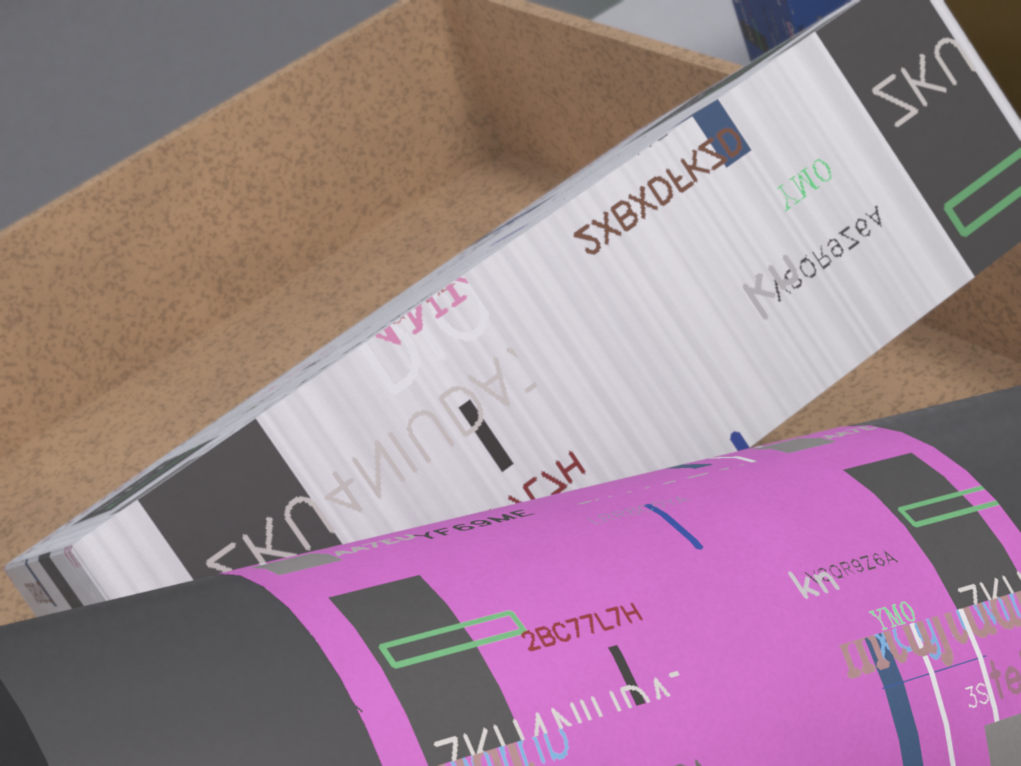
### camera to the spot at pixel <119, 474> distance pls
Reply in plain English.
In this image, the depth of the spot at pixel <119, 474> is roughly 0.743 m.

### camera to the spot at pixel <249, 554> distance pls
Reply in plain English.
In this image, the depth of the spot at pixel <249, 554> is roughly 0.403 m.

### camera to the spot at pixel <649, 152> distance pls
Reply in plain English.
In this image, the depth of the spot at pixel <649, 152> is roughly 0.434 m.

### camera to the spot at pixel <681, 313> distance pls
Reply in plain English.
In this image, the depth of the spot at pixel <681, 313> is roughly 0.433 m.

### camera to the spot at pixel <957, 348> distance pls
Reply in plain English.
In this image, the depth of the spot at pixel <957, 348> is roughly 0.639 m.

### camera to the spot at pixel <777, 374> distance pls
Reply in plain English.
In this image, the depth of the spot at pixel <777, 374> is roughly 0.437 m.

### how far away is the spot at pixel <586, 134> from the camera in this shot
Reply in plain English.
The z-distance from the camera to the spot at pixel <586, 134> is 0.780 m.

